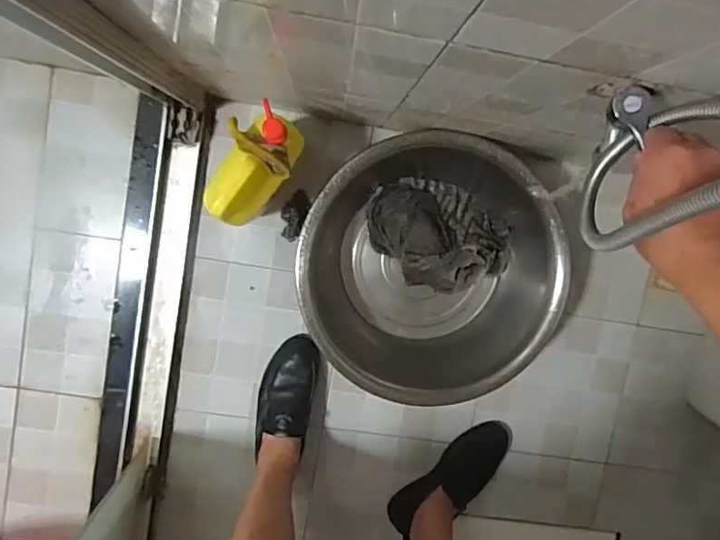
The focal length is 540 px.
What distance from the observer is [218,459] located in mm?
1072

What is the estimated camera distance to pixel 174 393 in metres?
1.04

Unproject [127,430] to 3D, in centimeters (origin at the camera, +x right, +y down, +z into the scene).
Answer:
(-42.2, 29.1, 100.1)

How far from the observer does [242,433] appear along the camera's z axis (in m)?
1.07

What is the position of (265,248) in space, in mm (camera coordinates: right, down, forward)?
(-178, -42, 1021)

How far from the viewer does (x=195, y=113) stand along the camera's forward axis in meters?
0.93

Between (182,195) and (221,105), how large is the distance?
0.18 m

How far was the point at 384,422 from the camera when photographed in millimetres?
1101

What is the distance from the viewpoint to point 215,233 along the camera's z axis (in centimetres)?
100.1

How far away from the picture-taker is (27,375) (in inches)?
39.14

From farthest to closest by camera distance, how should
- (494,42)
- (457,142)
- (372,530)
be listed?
(372,530) → (457,142) → (494,42)

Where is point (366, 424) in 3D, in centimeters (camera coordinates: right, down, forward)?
(1.4, 31.0, 110.0)

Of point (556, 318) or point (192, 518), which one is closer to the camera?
point (556, 318)

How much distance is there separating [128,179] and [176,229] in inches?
4.68

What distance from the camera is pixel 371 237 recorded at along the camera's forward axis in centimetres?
102.2

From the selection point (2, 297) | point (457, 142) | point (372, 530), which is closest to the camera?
point (457, 142)

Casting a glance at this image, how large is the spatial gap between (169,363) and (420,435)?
0.51 meters

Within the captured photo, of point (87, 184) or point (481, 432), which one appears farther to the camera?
point (481, 432)

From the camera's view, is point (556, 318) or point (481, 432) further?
point (481, 432)

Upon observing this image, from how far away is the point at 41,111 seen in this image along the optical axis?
969 mm

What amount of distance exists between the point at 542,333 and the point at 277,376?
491mm

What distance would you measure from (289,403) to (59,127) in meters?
0.63

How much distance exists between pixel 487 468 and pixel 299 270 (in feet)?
1.90
